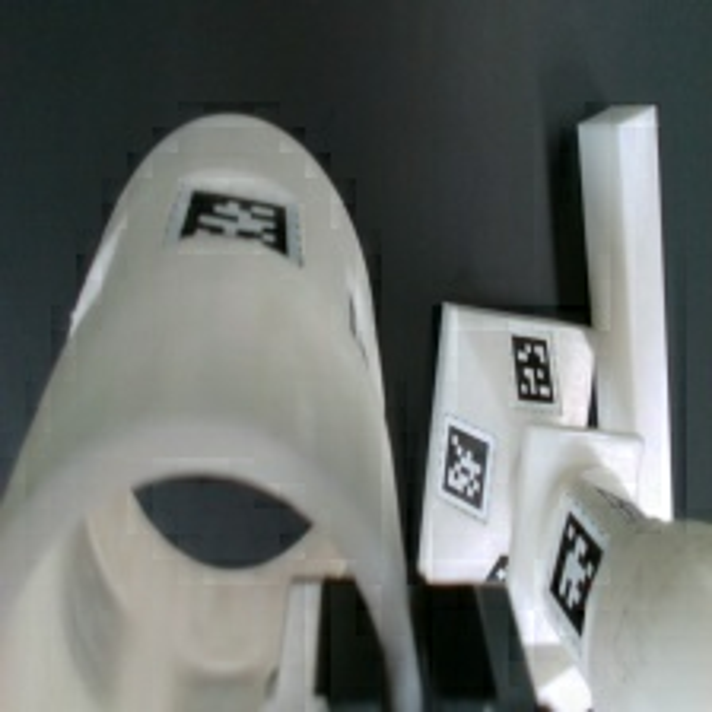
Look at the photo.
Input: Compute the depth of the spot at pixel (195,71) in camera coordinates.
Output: Approximately 21.6cm.
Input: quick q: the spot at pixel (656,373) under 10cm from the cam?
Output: No.
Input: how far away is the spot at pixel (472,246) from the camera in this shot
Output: Approximately 25.7cm.
